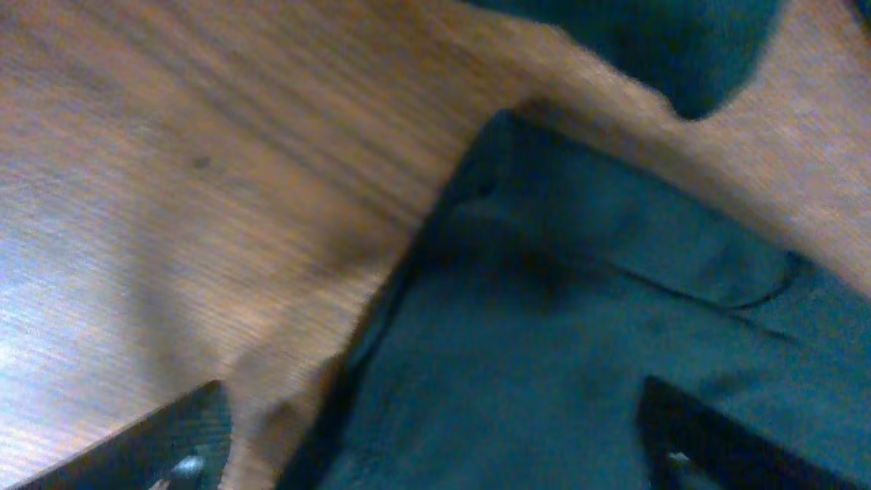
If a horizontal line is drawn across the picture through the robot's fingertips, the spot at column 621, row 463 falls below it.
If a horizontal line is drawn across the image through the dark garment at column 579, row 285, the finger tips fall below it.
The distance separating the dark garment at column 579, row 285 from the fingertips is 50 mm.
